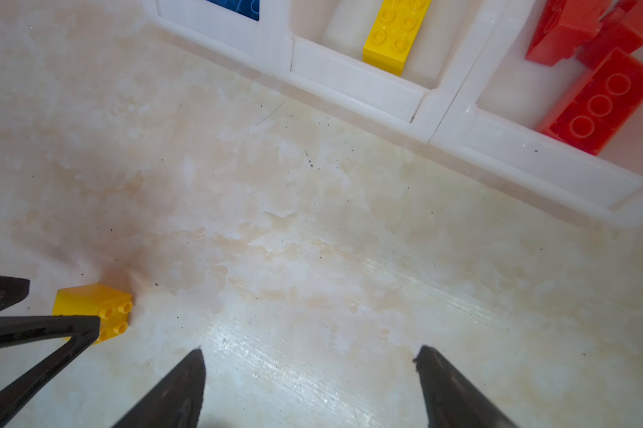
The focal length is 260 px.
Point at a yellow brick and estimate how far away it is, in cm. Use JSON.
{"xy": [400, 18], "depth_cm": 18.2}
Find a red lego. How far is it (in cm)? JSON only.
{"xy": [600, 101], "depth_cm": 15.7}
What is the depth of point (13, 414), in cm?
12.8
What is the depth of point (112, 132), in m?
0.240
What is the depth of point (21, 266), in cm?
24.2
